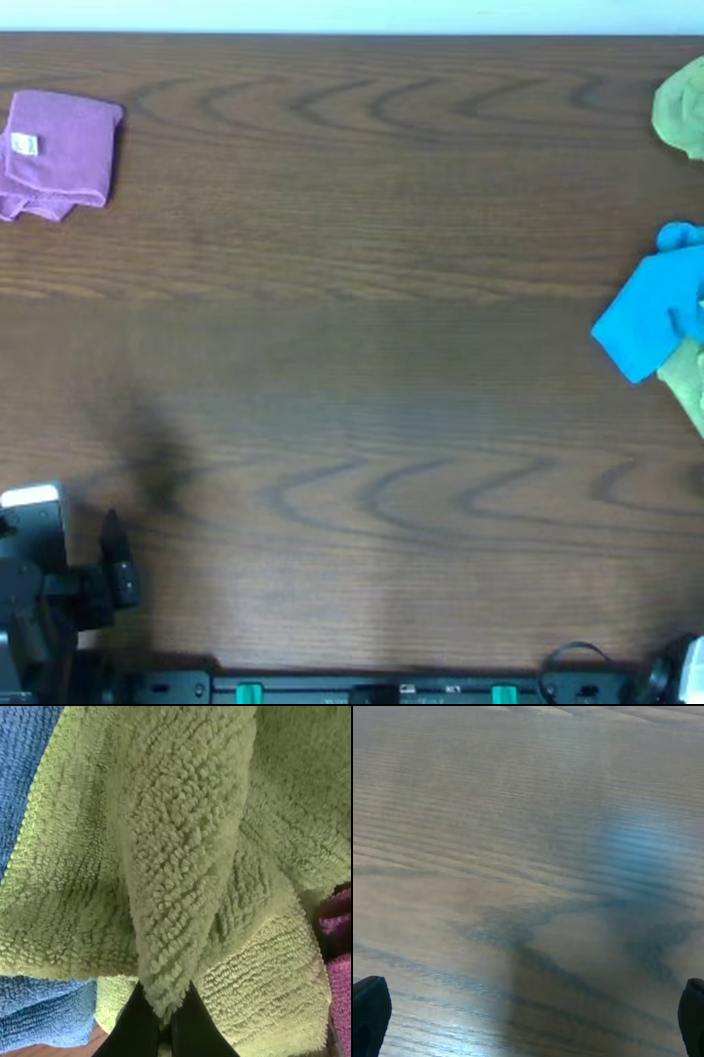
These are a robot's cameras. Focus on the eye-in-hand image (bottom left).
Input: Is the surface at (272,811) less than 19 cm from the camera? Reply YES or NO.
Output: YES.
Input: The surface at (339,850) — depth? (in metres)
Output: 0.123 m.
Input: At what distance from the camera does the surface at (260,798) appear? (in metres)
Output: 0.122 m.
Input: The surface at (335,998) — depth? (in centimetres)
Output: 13.1 cm.
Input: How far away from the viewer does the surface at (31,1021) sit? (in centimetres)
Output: 12.9 cm.
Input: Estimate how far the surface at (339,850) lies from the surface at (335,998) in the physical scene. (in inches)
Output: 2.4 in.
